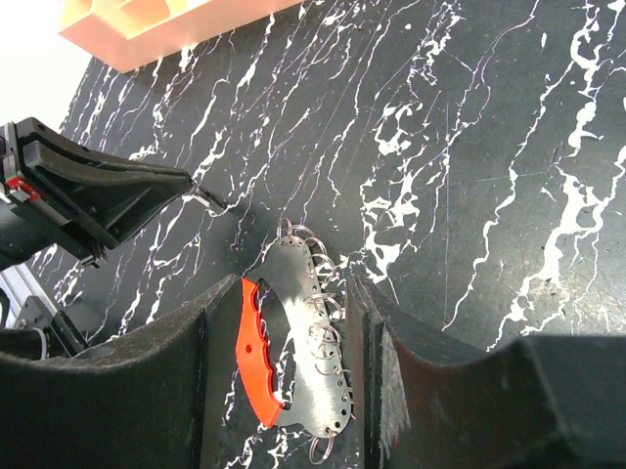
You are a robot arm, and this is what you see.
The range from the camera to the surface at (378,213) is 280 millimetres.
As the crow flies, the surface at (378,213) to the surface at (233,105) is 211 millimetres.
Of the surface at (340,101) and the surface at (115,347), the lower depth value goes to the surface at (115,347).
The surface at (366,126) appears at a camera distance of 303 millimetres.
The surface at (366,126) lies at a distance from the surface at (212,251) of about 179 millimetres.
